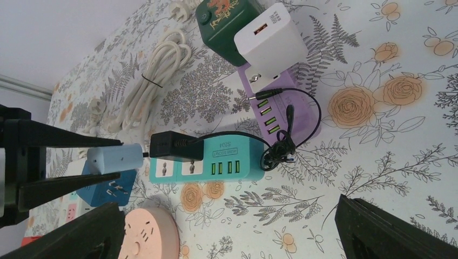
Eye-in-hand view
If the photo were flipped upside down, which of the teal power strip or the white plug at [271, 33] would end up nearer the bottom edge?
=> the white plug
If you convert top-origin pixel y to y-up coordinates using y' = height - y, which has the smaller y', the white plug or the teal power strip?
=> the teal power strip
